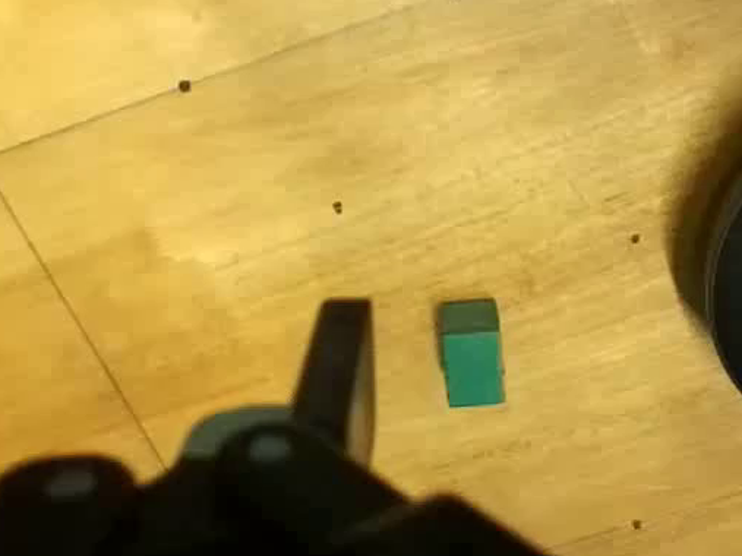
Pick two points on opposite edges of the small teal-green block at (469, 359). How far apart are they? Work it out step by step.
Actual span: about 5.4 cm
Endpoints: (465, 300), (474, 407)
Apparent span = sqrt((474 - 465)^2 + (407 - 300)^2) = 107 px
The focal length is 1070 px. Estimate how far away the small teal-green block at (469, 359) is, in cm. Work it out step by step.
Depth = focal length * actual span / apparent span = 1070 * 5.4 / 107 = 54.0 cm
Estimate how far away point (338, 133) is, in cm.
51.1
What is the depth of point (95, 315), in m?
0.54
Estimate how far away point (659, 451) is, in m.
0.60
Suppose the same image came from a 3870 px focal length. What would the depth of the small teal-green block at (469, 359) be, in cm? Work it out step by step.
Depth = focal length * actual span / apparent span = 3870 * 5.4 / 107 = 195.3 cm
